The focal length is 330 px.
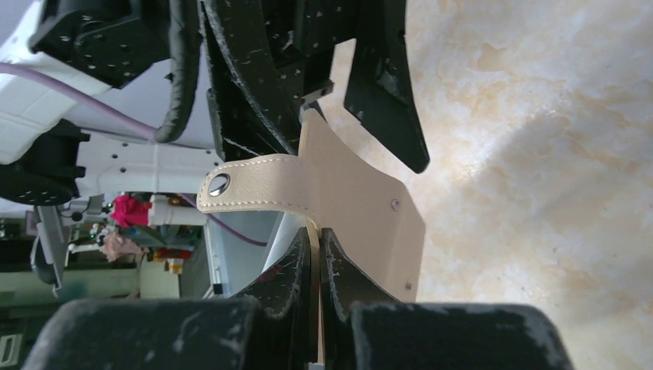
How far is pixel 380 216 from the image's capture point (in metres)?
0.184

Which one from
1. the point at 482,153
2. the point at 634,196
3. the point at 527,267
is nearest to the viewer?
the point at 634,196

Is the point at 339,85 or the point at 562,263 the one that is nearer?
the point at 562,263

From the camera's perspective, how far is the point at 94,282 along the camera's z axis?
13.853 ft

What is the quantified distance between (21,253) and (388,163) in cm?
520.9

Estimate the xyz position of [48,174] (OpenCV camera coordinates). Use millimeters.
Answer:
(-303, -14, 357)

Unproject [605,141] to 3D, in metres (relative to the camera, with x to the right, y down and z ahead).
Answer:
(0.226, -0.037, 0.266)

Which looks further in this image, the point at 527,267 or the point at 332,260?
the point at 527,267

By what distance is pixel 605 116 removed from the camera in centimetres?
26.8

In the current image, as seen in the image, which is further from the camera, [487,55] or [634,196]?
[487,55]

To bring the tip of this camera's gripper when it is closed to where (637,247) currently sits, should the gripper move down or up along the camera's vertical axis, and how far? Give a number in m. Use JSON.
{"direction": "down", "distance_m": 0.024}

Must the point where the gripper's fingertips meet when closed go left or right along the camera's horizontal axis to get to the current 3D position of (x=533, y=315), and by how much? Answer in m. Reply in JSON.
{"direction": "right", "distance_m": 0.025}

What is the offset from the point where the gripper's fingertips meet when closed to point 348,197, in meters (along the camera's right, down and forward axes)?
(0.015, -0.015, 0.017)

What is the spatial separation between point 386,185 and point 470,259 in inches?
8.26

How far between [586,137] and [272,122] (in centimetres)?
27.3

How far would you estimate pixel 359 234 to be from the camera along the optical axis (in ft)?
0.550

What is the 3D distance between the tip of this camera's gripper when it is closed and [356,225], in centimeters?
2.6

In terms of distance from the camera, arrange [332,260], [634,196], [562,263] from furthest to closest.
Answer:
1. [562,263]
2. [634,196]
3. [332,260]

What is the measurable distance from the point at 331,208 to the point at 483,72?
29.5 centimetres

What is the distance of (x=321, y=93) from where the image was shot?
0.233 metres

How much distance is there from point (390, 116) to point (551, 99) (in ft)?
0.638

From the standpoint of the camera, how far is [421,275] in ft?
1.296

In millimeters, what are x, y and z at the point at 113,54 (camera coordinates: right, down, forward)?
(-144, -89, 222)

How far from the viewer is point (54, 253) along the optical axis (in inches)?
24.65

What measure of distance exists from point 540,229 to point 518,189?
42 millimetres

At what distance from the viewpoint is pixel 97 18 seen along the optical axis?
0.200m

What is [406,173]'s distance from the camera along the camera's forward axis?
431mm
